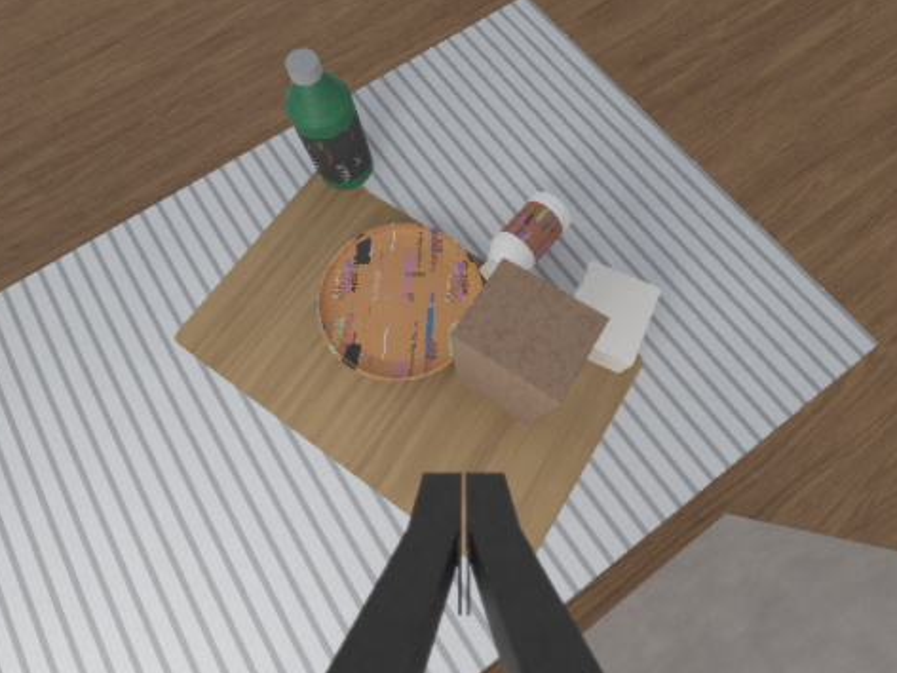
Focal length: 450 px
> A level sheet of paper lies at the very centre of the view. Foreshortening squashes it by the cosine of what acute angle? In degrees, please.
15 degrees
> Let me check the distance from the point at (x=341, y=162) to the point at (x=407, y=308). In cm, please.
17.7 centimetres
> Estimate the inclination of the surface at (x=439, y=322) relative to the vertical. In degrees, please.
90 degrees
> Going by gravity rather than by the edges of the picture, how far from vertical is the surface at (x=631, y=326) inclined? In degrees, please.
90 degrees
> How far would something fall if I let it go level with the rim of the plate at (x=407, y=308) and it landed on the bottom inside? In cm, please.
1.3 centimetres
